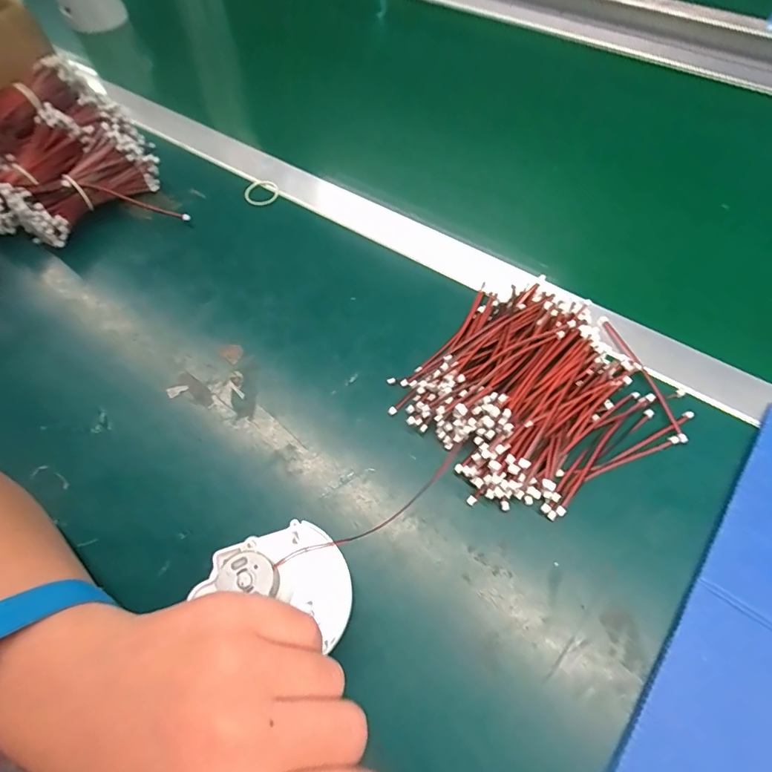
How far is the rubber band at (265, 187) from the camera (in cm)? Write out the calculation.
Edge pixels: (243, 194), (280, 194)
Physical span ~ 3.6 cm
Span in pixels = 280 - 243 = 37 px
Focal length ~ 450 px
Distance from the camera = focal length * physical span / span in pixels = 450 * 3.6 / 37 = 43.8 cm
